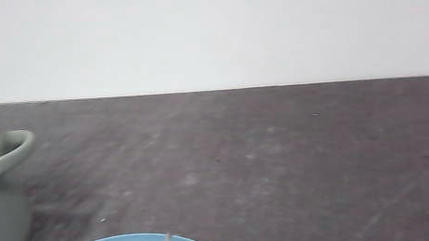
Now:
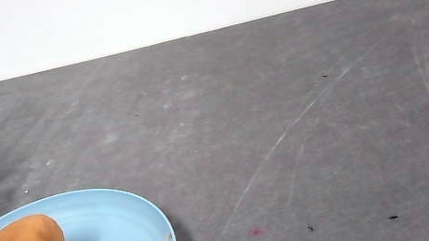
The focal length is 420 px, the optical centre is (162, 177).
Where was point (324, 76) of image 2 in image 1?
[427, 157]
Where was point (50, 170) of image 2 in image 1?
[127, 202]
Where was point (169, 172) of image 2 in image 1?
[250, 230]
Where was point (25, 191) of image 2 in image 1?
[102, 219]
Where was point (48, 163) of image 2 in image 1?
[125, 193]
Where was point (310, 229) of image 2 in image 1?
out of view
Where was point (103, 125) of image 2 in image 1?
[183, 165]
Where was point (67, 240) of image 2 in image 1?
out of view
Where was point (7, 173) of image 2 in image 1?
[85, 196]
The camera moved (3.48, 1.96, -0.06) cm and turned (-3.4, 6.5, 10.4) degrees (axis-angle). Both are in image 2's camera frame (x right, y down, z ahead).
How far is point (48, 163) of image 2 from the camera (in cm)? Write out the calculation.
In image 1: (125, 193)
Lens distortion: small
Without the rotation = (125, 193) rotated by (3.4, -6.5, -10.4) degrees = (78, 179)
Shift in x = 78 − 48 = 30 px
Pixels from centre = 78 − 162 = -84 px
Depth = (focal length × move right − pixels from centre × move ahead) ÷ shift = (420 × 3.48 − (-84) × (-0.06)) ÷ 30 = (1461.6 − 5.04) ÷ 30 = 1456.56 ÷ 30 = 48.6 cm
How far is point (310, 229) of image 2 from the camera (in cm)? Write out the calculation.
In image 1: out of view, so can't triangulate
Depth by eye ≈ 29.1 cm
